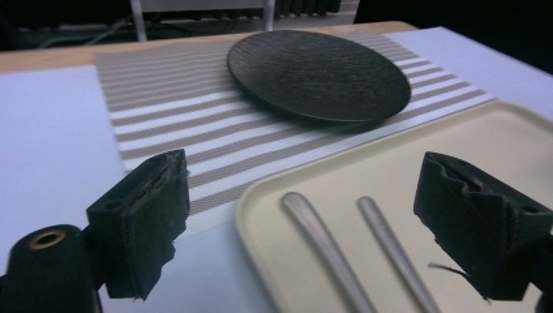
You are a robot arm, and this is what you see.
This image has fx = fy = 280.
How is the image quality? Slightly blurry and grainy, with fairly dim lighting
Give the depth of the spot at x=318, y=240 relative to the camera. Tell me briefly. Around 18.2 centimetres.
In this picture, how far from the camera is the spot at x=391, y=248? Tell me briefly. I'd say 18.7 centimetres.
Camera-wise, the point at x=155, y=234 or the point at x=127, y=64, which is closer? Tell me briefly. The point at x=155, y=234 is nearer the lens.
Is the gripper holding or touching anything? No, the gripper's jaws are open with nothing held between them.
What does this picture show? Open black gripper jaws are over a table with a cream tray holding two slim metallic utensils or handles, and a round black plate on a striped placemat behind it.
